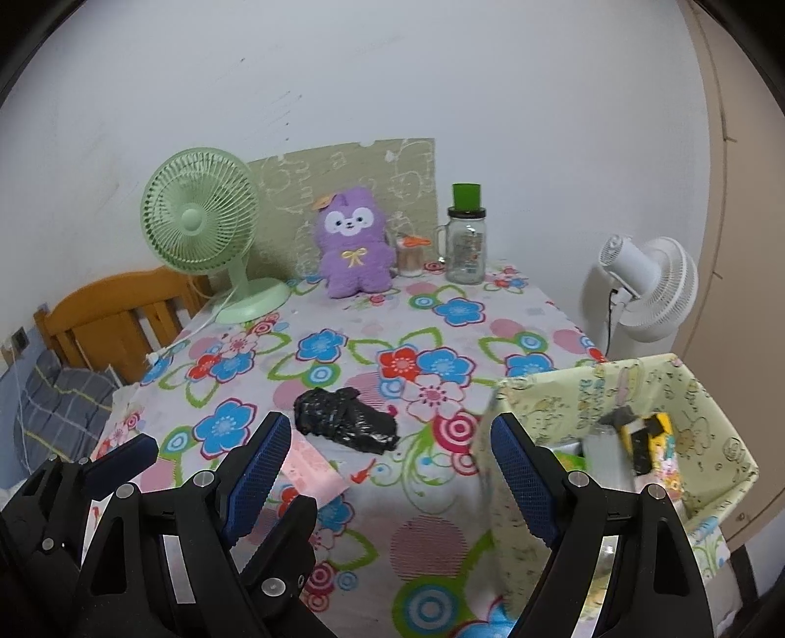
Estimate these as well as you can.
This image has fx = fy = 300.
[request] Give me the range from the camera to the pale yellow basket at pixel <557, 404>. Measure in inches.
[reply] Approximately 7.9 in.
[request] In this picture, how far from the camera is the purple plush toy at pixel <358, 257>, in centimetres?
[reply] Approximately 52.9 cm.
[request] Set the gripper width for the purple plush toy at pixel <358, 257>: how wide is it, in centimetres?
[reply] Approximately 12.7 cm.
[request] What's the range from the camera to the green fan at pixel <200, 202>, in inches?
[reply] Approximately 14.1 in.
